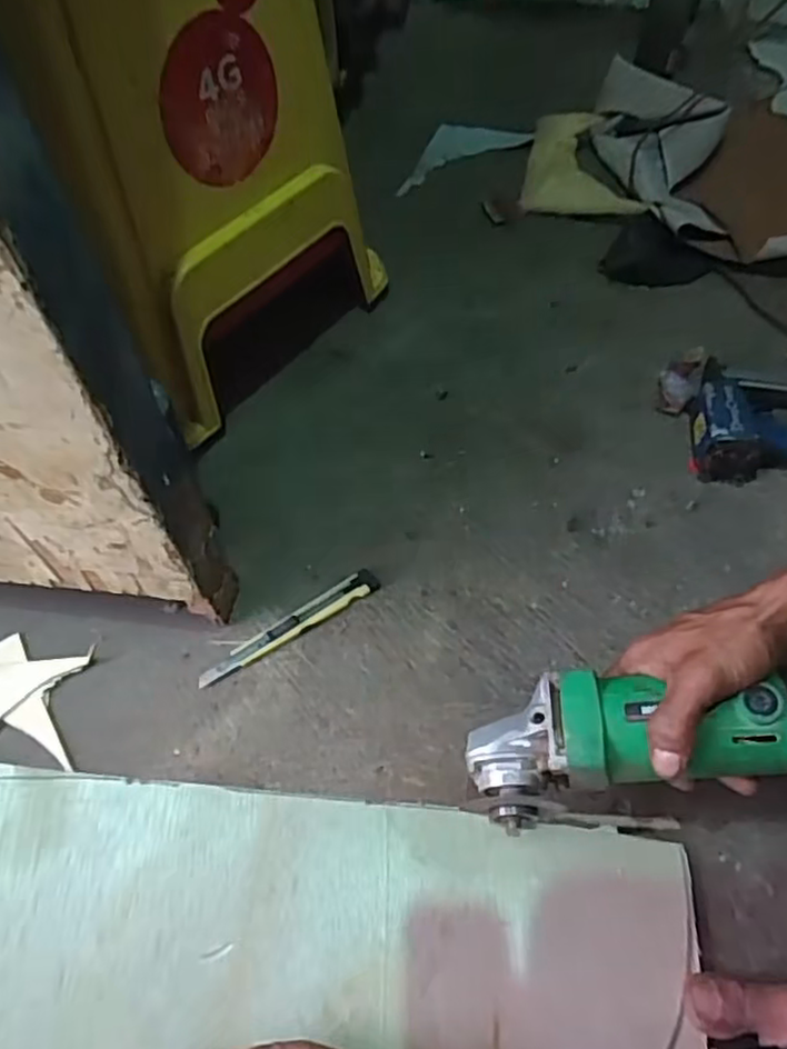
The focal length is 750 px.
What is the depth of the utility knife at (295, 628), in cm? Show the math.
Opposite edges: (198, 681), (374, 576)
Real size across the view ~ 16.6 cm
Apparent size = sqrt((374 - 198)**2 + (681 - 576)**2) = 205 px
Distance = focal length * real size / apparent size = 750 * 16.6 / 205 = 60.7 cm
